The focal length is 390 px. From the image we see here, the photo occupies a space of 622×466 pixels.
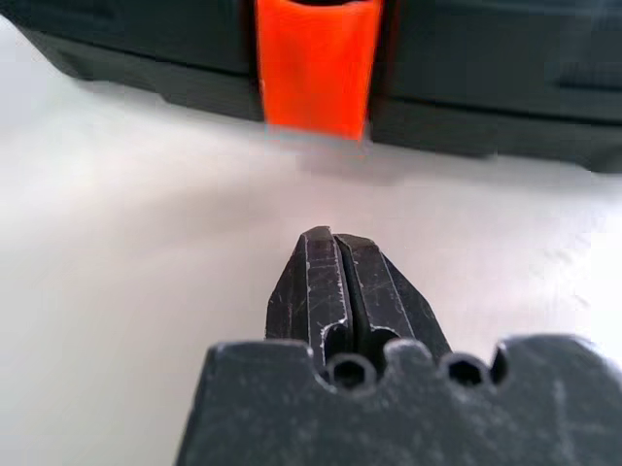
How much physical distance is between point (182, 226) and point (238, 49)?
0.05 metres

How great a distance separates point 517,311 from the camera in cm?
10.1

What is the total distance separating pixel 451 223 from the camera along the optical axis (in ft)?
0.36

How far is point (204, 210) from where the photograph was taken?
11.8 cm

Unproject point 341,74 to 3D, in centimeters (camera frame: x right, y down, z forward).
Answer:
(0.8, -3.4, 8.4)

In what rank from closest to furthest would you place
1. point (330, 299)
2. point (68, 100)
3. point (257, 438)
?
point (257, 438) < point (330, 299) < point (68, 100)

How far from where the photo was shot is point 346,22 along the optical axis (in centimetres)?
7.6

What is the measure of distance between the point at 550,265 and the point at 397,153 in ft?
0.18

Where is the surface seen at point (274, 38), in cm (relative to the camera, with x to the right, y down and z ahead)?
(-0.7, -4.0, 8.1)

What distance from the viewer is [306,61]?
8.3 cm

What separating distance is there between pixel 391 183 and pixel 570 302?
5.8cm

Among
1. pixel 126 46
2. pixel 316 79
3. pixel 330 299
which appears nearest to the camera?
pixel 330 299

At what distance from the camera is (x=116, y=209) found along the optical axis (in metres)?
0.12

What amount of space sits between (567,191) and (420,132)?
4.8cm

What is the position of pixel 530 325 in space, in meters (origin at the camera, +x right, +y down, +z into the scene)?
(0.059, 0.026, 0.099)

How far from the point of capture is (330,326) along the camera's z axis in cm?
6.1

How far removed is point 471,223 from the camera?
110 mm

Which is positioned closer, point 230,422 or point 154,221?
point 230,422

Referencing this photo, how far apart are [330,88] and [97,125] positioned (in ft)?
0.31

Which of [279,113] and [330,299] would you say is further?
[279,113]

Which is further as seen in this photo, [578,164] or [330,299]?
[578,164]

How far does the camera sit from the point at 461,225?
109mm
